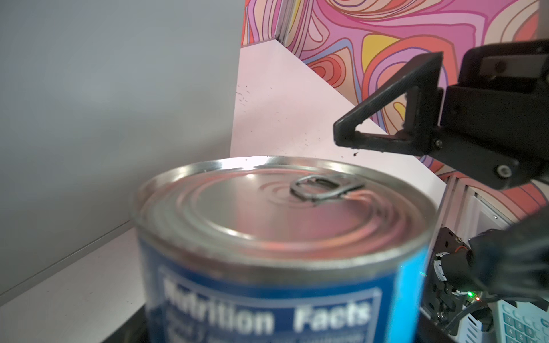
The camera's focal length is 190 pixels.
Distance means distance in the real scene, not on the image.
* **point-to-point distance point (70, 288)–point (91, 297):** 3 centimeters.
* **larger camera distance point (78, 198) or point (91, 297):** Point (91, 297).
* **far object point (149, 307) vs point (74, 289):** Point (74, 289).
* **depth reading for point (69, 285):** 24 centimeters.
* **sensor-to-point (70, 288) distance:** 24 centimeters.
* **distance camera to point (150, 129):** 19 centimeters.
* **range point (74, 289) to point (150, 129):** 23 centimeters.
* **distance from point (78, 198) to point (69, 285):** 14 centimeters.
